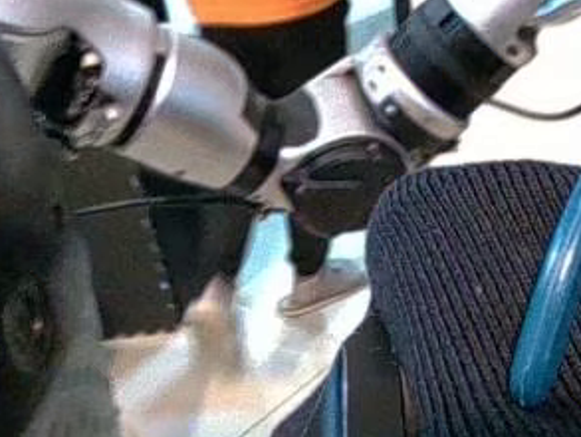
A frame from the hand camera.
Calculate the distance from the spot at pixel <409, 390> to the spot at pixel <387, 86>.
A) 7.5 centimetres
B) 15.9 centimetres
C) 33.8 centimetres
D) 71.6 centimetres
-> C) 33.8 centimetres
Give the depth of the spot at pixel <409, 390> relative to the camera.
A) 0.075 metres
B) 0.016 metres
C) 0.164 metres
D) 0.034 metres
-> A) 0.075 metres
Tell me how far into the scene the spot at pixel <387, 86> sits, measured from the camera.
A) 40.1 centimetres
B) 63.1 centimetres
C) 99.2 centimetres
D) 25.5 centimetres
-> A) 40.1 centimetres
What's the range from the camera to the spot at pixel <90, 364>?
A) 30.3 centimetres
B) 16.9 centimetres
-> A) 30.3 centimetres
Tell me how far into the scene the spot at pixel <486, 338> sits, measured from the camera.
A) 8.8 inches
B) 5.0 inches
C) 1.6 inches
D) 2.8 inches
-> D) 2.8 inches
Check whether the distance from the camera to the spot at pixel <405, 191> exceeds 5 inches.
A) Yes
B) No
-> B) No
